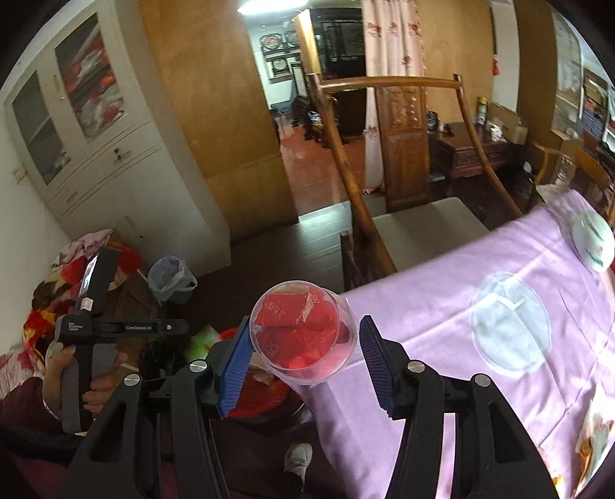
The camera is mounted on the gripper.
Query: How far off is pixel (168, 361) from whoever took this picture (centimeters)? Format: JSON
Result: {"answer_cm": 96}
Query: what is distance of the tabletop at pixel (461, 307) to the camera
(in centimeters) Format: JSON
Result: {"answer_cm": 27}
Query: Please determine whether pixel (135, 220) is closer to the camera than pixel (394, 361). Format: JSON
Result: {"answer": false}
